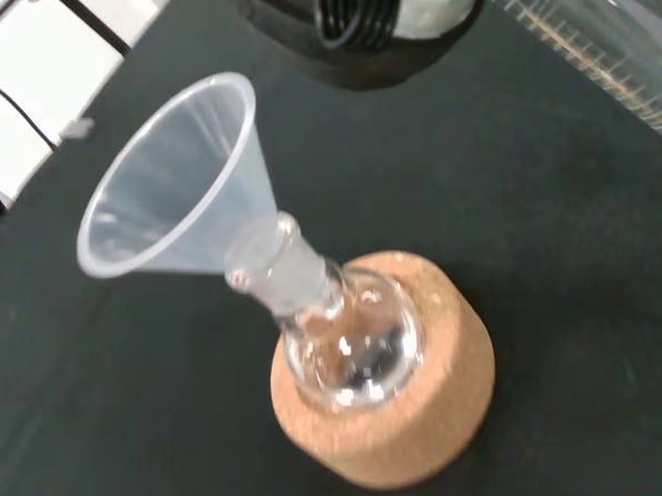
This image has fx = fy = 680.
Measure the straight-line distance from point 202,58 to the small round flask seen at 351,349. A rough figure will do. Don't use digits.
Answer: thirty-nine centimetres
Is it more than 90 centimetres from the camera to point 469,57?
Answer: no
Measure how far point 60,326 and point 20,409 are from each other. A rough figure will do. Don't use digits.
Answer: six centimetres
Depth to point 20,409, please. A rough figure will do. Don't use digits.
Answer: forty-one centimetres
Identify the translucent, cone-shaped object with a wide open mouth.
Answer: It is a plastic funnel.
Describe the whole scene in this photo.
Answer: A small round glass flask with a plastic funnel in its neck rests on a cork ring on a dark surface. Part of a dark object with a black coil shows at the top edge, and a clear object with a row of thin bristles or wires is in the upper right corner. A bright white area with dark lines is visible in the upper left corner.
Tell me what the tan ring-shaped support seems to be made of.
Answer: It seems to be made of cork.
